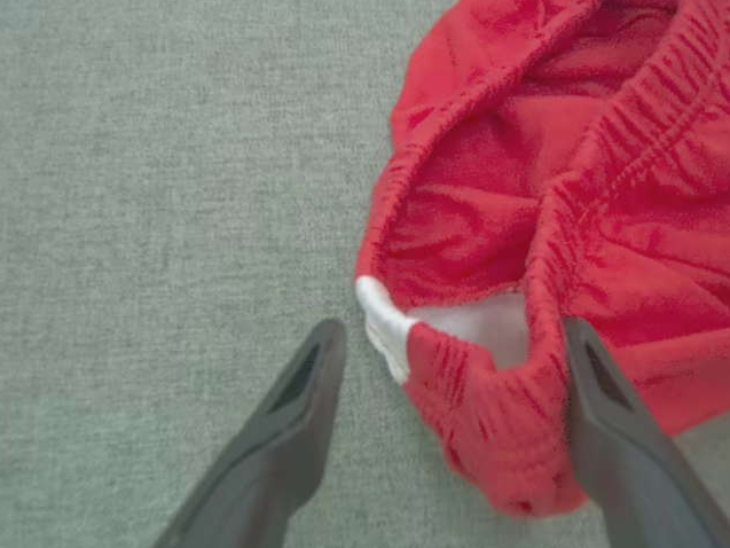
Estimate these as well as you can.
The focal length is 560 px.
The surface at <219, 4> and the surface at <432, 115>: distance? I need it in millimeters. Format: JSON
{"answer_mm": 94}
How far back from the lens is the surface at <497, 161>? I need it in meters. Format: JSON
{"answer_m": 0.149}
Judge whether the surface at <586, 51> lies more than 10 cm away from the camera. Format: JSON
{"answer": true}
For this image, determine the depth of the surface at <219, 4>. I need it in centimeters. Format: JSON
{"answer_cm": 19.9}
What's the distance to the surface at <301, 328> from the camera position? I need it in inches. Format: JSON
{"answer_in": 5.6}
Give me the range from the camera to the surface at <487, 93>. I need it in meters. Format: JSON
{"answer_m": 0.152}
